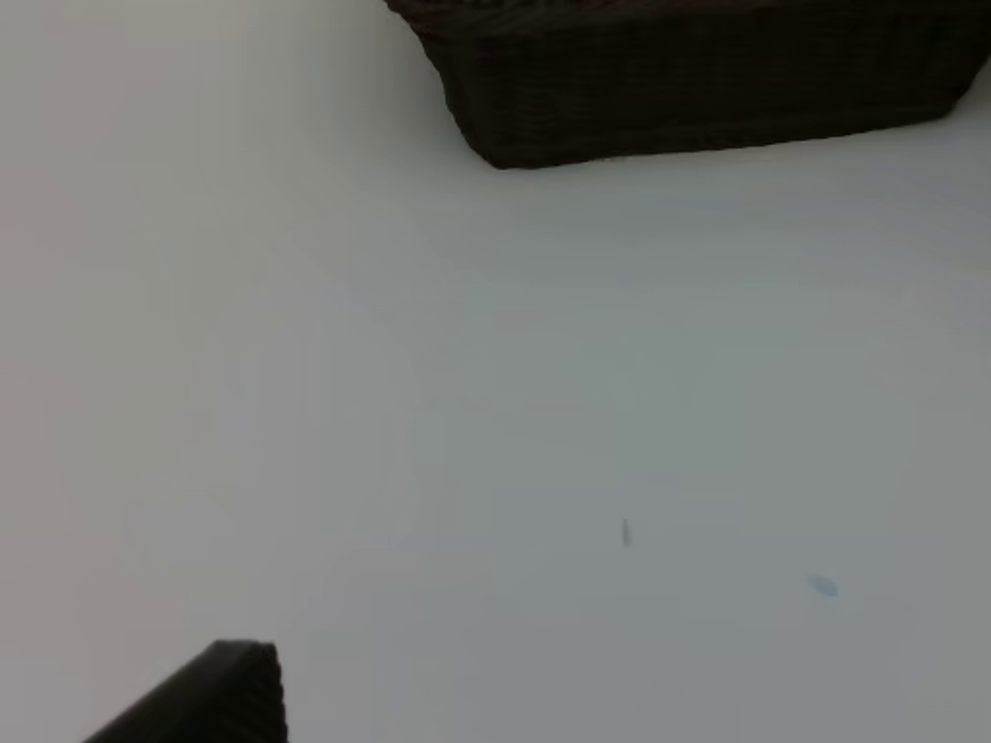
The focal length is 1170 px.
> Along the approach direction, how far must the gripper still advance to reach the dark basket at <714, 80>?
42.2 cm.
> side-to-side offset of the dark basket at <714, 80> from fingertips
Just about 3.7 cm to the right.
